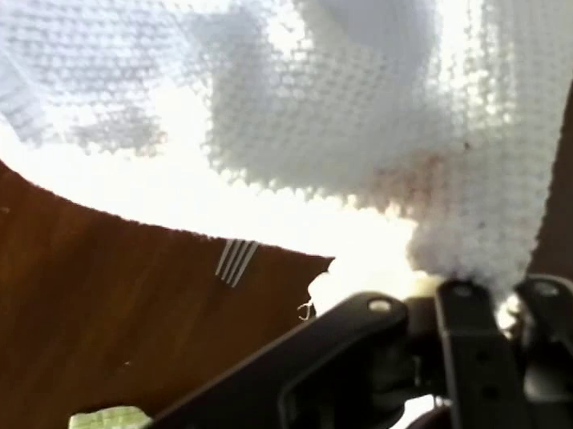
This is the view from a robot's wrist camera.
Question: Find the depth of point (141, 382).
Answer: 42.4 centimetres

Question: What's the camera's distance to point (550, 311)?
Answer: 11.5 centimetres

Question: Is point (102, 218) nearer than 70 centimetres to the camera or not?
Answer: yes

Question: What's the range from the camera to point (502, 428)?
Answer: 7.6 centimetres

